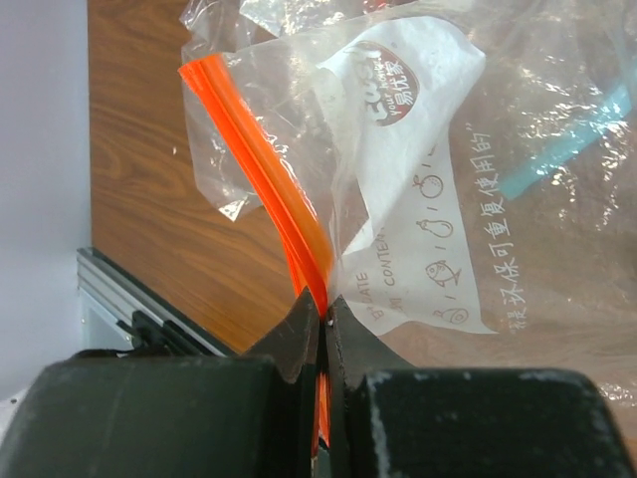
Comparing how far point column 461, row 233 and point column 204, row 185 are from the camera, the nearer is point column 461, row 233.
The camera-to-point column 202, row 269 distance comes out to 49.8 cm.
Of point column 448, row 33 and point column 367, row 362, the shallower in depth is point column 367, row 362.
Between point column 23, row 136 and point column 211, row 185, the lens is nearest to point column 211, row 185.
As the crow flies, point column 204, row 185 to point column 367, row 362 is 36.7 cm.
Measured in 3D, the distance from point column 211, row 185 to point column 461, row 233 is 25.5 cm.
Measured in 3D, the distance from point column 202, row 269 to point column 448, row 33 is 38.0 cm.
